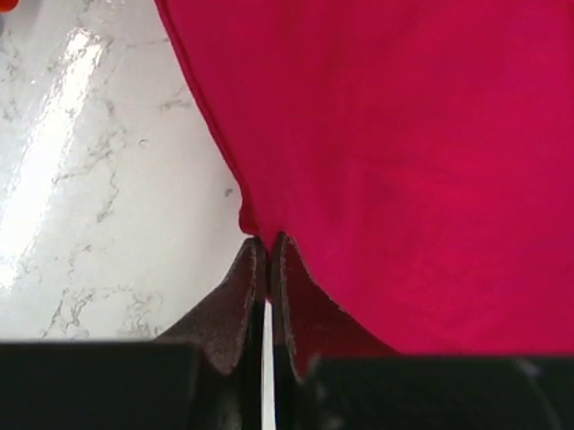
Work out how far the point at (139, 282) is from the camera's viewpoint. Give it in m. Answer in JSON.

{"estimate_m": 0.305}

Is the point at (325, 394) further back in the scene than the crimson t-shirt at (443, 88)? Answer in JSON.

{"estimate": false}

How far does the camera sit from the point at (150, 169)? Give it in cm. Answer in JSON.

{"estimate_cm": 28.7}

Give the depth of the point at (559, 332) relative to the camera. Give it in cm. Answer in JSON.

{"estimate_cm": 36.7}

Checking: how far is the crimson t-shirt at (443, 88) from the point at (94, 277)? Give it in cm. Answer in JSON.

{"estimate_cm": 22.8}

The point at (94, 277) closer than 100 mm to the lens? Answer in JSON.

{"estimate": false}

